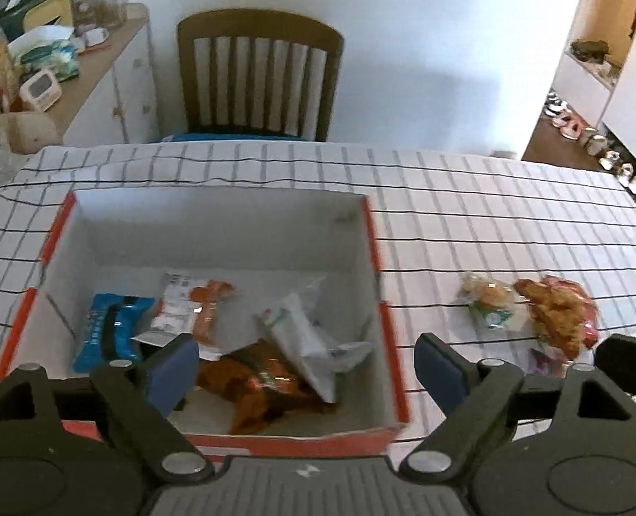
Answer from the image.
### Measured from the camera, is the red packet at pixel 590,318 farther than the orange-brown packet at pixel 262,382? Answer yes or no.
yes

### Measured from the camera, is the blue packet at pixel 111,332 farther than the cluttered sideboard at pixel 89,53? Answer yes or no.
no

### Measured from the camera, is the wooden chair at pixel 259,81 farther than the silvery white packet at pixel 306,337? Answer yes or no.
yes

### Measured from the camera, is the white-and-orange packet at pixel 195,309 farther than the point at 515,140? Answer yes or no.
no

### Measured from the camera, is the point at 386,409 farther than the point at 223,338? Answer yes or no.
no

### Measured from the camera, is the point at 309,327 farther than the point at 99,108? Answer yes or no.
no

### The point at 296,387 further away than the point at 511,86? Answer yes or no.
no

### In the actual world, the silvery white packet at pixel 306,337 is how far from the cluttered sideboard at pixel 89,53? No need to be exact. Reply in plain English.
The segment joining the silvery white packet at pixel 306,337 and the cluttered sideboard at pixel 89,53 has a length of 31 inches.

